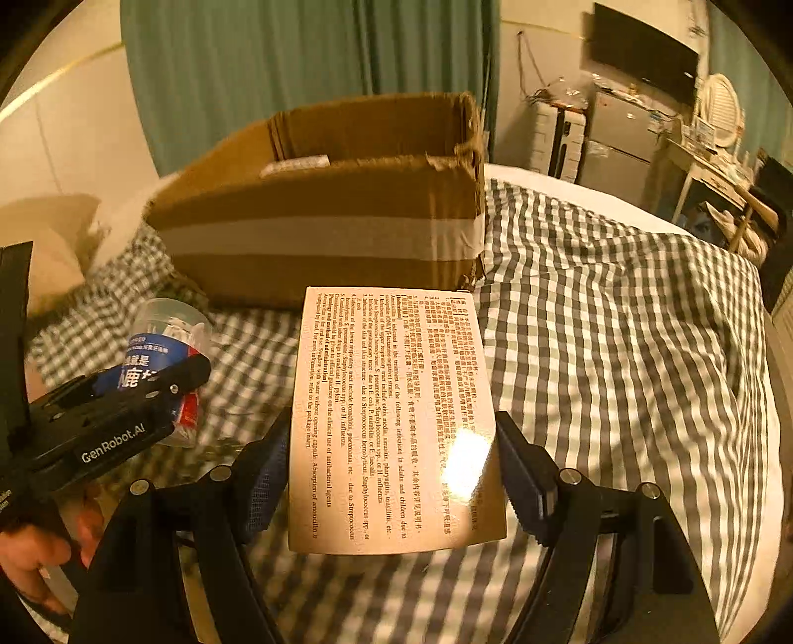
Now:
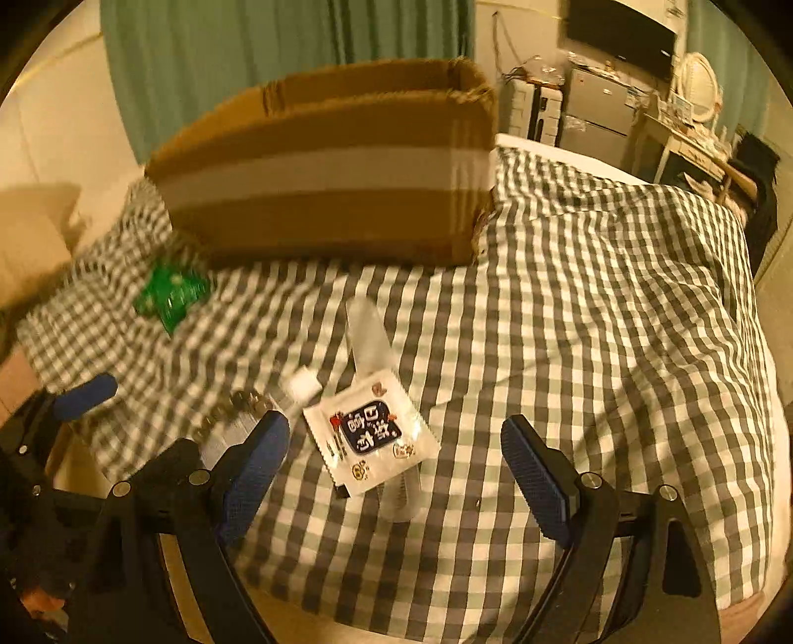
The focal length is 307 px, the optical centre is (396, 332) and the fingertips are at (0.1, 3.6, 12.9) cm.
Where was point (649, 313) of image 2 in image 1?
[644, 383]
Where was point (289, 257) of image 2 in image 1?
[282, 308]
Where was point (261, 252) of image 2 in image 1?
[257, 301]
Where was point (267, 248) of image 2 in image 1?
[263, 299]
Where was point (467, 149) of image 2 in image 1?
[448, 220]
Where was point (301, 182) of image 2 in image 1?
[290, 245]
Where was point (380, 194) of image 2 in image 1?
[364, 262]
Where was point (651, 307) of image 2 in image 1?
[647, 376]
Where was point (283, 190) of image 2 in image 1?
[274, 251]
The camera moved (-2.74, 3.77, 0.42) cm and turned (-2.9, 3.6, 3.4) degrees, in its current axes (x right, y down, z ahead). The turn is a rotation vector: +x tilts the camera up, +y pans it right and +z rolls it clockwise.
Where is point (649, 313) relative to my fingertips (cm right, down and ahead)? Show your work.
In image 1: (644, 383)
Lens distortion: too large to triangulate
Depth ≈ 20.5 cm
Right of the camera ≈ 22.8 cm
Down from the camera ≈ -1.7 cm
Offset = (right, down, depth) − fingertips = (22.8, -1.7, 20.5) − (0.1, 3.6, 12.9) = (22.7, -5.3, 7.6) cm
Between the fingers? no
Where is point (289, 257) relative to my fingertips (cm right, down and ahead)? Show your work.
In image 1: (282, 308)
Lens distortion: too large to triangulate
Depth ≈ 25.4 cm
Right of the camera ≈ -9.5 cm
Down from the camera ≈ -6.7 cm
Offset = (right, down, depth) − fingertips = (-9.5, -6.7, 25.4) − (0.1, 3.6, 12.9) = (-9.6, -10.3, 12.5) cm
Between the fingers? no
